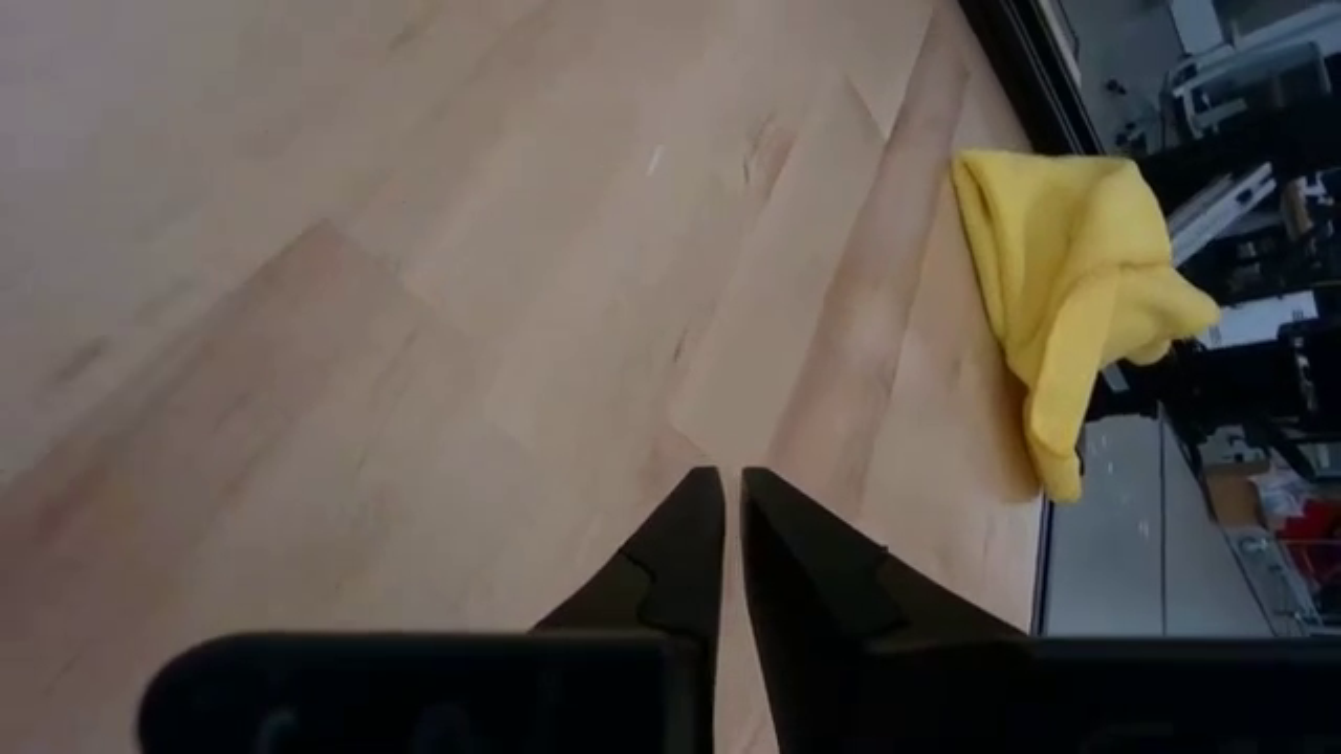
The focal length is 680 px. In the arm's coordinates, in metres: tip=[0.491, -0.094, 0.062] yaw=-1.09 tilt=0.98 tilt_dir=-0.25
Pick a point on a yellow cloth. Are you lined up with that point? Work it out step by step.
Yellow cloth: pixel (1092, 302)
Spot straight below the gripper: (527, 530)
Error right in the image ≈ 0.269 m
Error up in the image ≈ 0.122 m
Image right, in the arm's axes = (cos(yaw), sin(yaw)) = (cos(-1.09), sin(-1.09)) = (0.462, -0.887)
Image up, in the arm's axes = (-sin(yaw), cos(yaw)) = (0.887, 0.462)
Move = error right × image right + error up × image up = 0.269 × (0.462, -0.887) + 0.122 × (0.887, 0.462) = (0.232, -0.182) m
New position = tip + move = (0.491, -0.094) + (0.232, -0.182) = (0.723, -0.276) m
Length of the move = √(0.232² + (-0.182)²) = 0.295 m
Lined up (within 0.02 m)? 0.295 ≥ 0.02, so no
